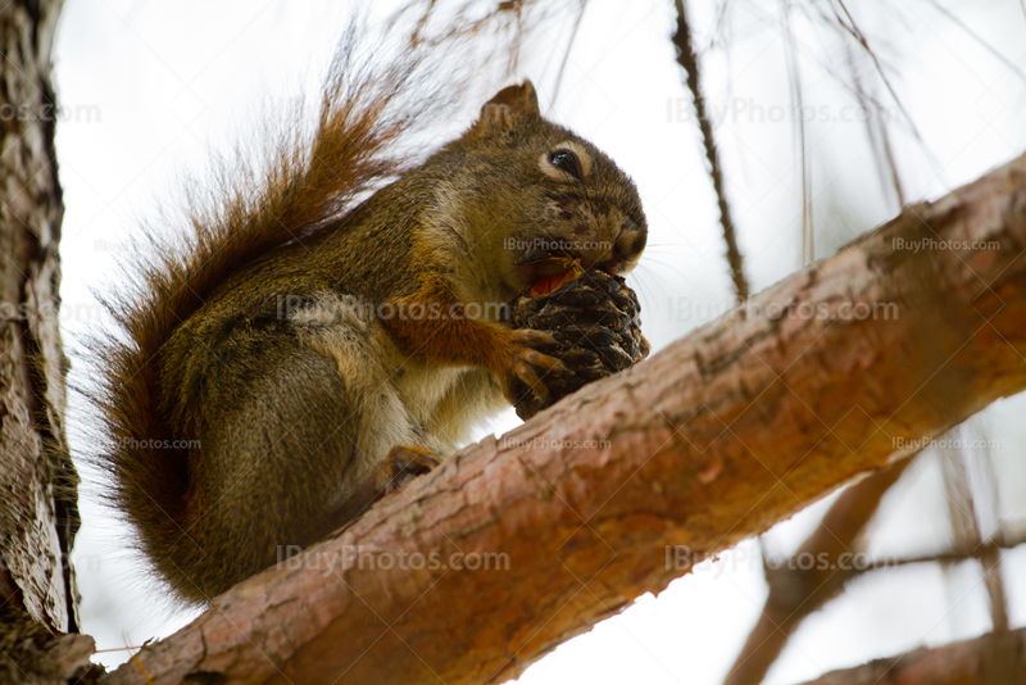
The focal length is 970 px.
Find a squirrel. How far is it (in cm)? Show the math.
Location: (344, 331)
Edges: (121, 508), (582, 139)
Size in the image = √((582 − 121)² + (508 − 139)²) = 590 px
Actual size ≈ 14.5 cm
Distance from the camera = focal length × actual size ÷ size in the image = 970 × 14.5 ÷ 590 = 23.8 cm
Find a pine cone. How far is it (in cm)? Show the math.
Location: (582, 332)
Edges: (517, 414), (626, 285)
Size in the image = √((626 − 517)² + (414 − 285)²) = 169 px
Actual size ≈ 3.7 cm
Distance from the camera = focal length × actual size ÷ size in the image = 970 × 3.7 ÷ 169 = 21.2 cm
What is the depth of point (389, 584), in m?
0.17
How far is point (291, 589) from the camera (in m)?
0.18
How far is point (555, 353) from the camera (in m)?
0.22
